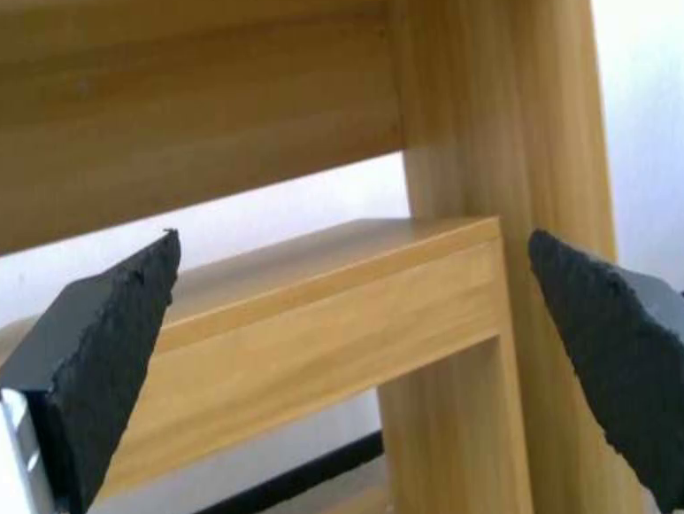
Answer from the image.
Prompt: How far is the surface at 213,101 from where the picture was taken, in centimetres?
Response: 64.8 cm

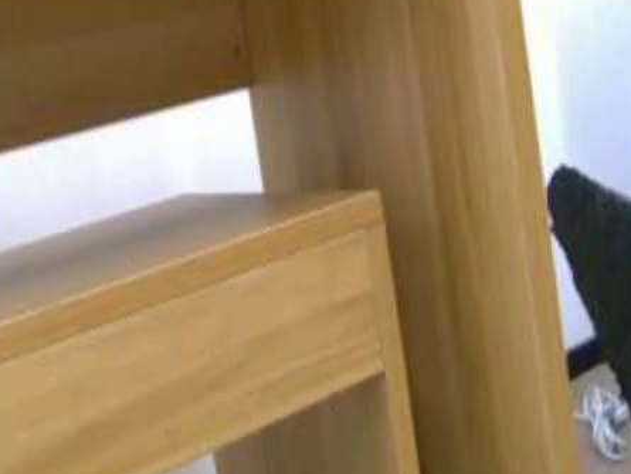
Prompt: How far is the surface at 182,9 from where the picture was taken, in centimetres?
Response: 72.3 cm

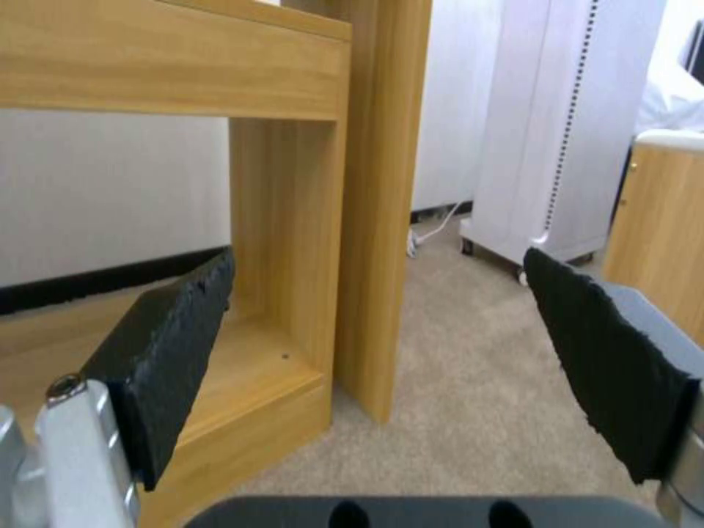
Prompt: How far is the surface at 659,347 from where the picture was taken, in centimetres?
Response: 7.5 cm

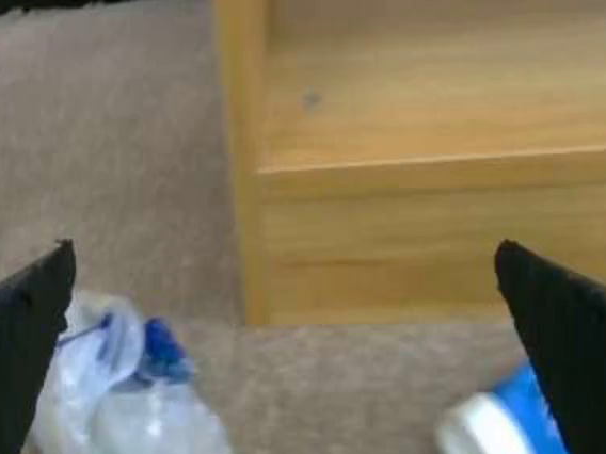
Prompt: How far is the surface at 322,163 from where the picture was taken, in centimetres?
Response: 29.9 cm

